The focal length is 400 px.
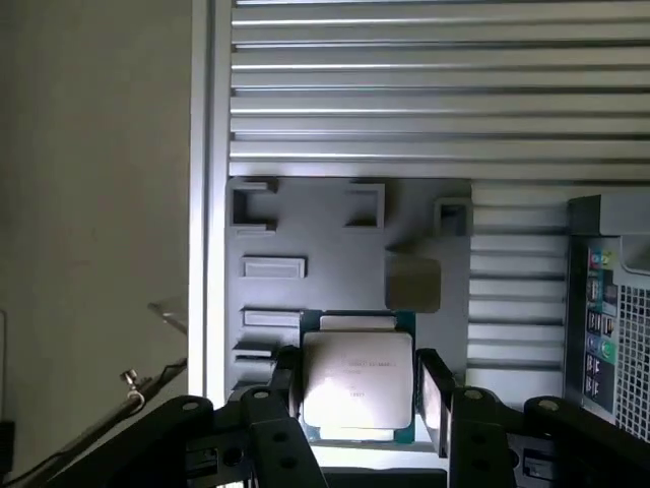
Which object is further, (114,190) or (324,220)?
(114,190)

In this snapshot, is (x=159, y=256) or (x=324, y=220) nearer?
(x=324, y=220)

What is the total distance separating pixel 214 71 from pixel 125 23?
105.0 cm

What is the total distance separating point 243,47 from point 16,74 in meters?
1.227

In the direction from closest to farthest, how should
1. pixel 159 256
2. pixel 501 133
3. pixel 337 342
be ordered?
pixel 337 342 < pixel 501 133 < pixel 159 256

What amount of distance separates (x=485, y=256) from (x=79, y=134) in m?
1.234

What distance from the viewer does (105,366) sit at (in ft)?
3.825

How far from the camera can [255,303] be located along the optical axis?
348 mm

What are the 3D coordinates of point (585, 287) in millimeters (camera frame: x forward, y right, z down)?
(318, 209, 31)

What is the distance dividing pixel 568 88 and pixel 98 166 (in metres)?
1.202

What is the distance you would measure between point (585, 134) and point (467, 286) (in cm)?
16.1

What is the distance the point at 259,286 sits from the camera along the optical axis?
0.346 m

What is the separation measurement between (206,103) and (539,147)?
291 mm

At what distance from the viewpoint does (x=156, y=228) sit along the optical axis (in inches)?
45.10

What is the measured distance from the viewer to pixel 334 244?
1.124 ft

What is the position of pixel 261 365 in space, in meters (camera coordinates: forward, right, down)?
(0.327, -0.052, 0.096)

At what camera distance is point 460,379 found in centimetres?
34.0

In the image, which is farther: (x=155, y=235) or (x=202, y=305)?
(x=155, y=235)

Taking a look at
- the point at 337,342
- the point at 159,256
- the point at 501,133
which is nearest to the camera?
the point at 337,342

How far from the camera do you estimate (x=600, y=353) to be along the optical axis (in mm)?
300

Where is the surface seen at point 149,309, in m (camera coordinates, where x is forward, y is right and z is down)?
(1.150, -0.504, 0.176)

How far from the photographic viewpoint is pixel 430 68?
34.0 centimetres

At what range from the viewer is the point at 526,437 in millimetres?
98
